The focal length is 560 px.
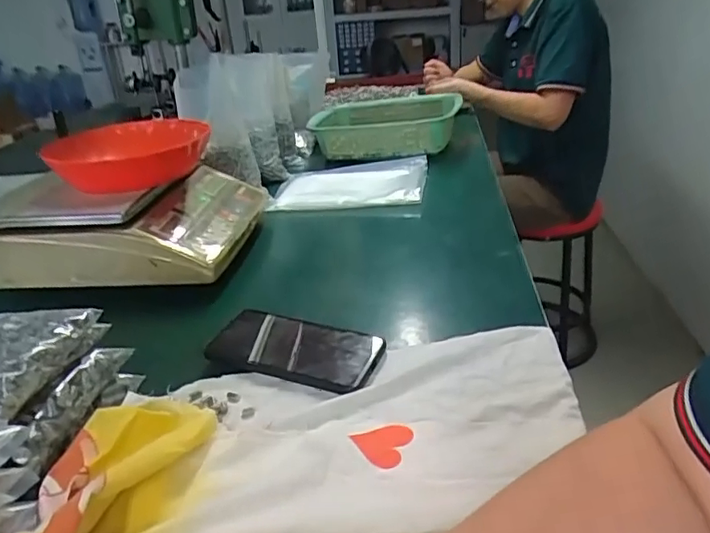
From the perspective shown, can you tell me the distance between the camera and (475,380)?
484 millimetres

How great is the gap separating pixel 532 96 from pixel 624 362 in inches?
47.87

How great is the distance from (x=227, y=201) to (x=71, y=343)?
392 millimetres

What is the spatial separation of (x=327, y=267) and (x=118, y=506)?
42.5 centimetres

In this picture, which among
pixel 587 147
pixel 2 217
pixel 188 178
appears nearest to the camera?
pixel 2 217

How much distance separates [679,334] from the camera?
201.9 centimetres

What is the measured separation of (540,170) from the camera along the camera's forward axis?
148.3 centimetres

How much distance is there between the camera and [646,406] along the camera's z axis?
334 mm

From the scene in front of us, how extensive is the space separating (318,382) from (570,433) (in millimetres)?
208

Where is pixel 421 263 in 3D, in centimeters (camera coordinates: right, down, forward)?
(8.1, -0.3, 68.7)

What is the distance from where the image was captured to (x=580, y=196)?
4.481 ft

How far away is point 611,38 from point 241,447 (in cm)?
135.5

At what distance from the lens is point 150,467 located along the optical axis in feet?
1.244

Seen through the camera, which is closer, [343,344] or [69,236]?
[343,344]

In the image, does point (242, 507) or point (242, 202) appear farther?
point (242, 202)

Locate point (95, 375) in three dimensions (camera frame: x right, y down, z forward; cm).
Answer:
(-21.3, 8.9, 45.9)

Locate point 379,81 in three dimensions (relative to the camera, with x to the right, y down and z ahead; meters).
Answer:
(0.069, -0.522, 1.577)

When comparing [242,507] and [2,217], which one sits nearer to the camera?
[242,507]

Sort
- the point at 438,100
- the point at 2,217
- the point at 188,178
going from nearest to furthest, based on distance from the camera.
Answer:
the point at 2,217, the point at 188,178, the point at 438,100

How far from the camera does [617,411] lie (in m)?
2.011

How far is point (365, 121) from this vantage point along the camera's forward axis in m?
1.120

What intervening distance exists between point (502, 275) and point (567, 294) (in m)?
1.216

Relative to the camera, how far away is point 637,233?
1786mm
